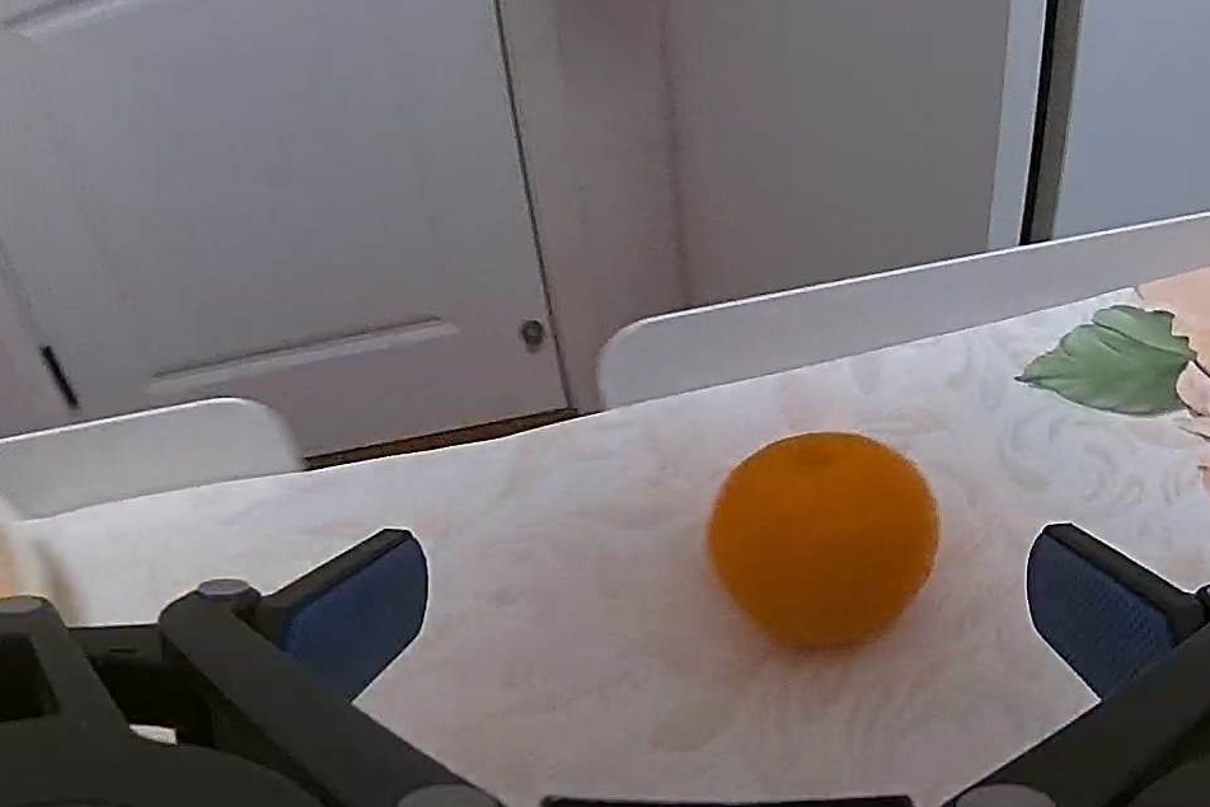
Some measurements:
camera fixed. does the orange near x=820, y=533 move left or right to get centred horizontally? left
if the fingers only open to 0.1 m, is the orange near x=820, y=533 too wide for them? nope
